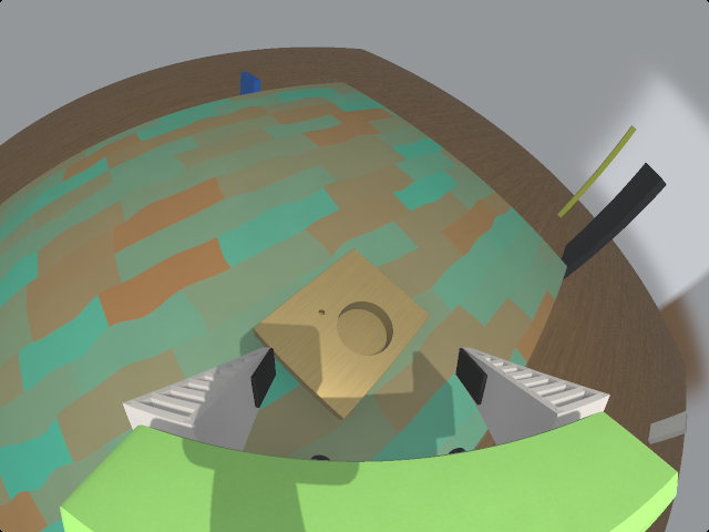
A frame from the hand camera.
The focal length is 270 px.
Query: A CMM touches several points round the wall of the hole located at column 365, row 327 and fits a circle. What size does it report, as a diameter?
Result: 4.8 cm
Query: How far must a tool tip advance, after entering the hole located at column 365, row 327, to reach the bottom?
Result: 1.6 cm
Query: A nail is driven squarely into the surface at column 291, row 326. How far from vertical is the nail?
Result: 0 degrees
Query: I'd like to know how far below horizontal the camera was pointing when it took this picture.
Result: 53 degrees
